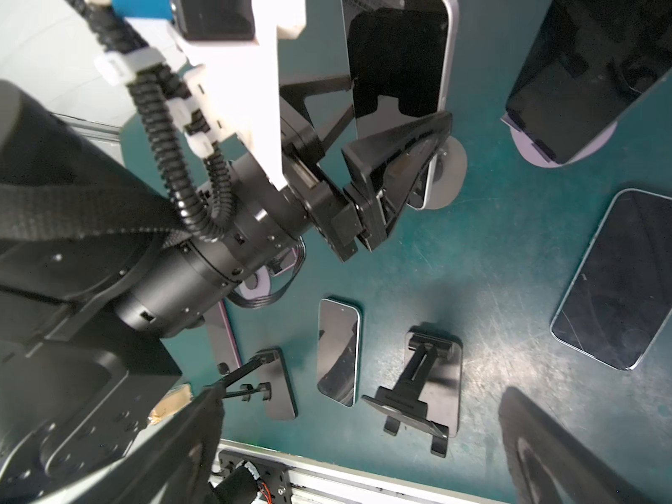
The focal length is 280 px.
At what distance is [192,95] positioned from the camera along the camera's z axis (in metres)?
0.12

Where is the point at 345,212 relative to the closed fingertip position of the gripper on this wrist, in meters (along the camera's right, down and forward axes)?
(-0.002, -0.069, 0.059)

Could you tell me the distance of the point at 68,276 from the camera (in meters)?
0.12

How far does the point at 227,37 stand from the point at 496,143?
11.33 inches

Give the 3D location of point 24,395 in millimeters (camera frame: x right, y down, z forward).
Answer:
(-126, 54, 126)

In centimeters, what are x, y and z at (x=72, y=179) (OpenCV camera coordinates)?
(-8.9, -2.3, 10.3)

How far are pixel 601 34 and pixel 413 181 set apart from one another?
0.415 ft

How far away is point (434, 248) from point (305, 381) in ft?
1.01

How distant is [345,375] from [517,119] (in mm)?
373

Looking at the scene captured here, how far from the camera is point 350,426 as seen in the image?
44.1cm

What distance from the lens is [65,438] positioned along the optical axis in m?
0.14

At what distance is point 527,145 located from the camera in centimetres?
27.6

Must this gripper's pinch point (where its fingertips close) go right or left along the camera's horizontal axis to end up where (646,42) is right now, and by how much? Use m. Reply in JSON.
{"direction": "right", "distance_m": 0.151}

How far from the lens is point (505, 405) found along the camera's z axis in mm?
92

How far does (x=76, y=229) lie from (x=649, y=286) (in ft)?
1.27

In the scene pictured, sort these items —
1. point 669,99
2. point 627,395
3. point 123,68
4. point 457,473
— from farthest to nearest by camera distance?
1. point 457,473
2. point 627,395
3. point 669,99
4. point 123,68

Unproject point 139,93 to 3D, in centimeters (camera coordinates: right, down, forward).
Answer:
(-6.9, -5.2, 10.4)

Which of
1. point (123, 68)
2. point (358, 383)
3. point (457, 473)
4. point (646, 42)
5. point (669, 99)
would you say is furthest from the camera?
point (358, 383)

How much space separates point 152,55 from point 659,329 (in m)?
0.40

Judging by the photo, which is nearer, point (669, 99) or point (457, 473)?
point (669, 99)

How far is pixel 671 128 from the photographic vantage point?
8.48 inches

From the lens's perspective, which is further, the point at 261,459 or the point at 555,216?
the point at 261,459

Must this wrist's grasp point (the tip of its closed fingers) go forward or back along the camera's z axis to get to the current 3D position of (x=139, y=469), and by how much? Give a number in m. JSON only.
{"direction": "back", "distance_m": 0.027}

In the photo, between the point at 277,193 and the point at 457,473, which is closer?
the point at 277,193

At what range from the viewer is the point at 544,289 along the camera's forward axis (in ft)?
0.92

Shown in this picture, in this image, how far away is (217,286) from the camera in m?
0.16

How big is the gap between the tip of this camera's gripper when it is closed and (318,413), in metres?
0.43
